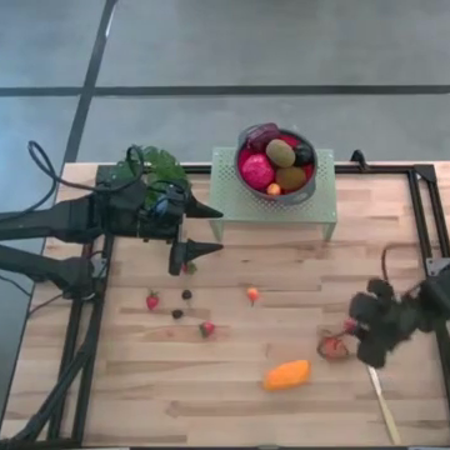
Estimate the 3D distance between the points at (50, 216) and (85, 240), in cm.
7.0
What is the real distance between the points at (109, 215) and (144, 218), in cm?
6.7
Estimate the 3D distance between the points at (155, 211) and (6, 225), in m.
0.24
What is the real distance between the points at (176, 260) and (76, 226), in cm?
17.5
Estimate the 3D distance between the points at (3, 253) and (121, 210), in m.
0.34
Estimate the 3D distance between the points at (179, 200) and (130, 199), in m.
0.09
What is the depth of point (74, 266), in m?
0.89
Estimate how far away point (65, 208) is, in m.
0.68
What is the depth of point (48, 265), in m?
0.86
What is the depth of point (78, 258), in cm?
91.0
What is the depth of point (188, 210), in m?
0.78
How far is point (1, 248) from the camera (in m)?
0.78
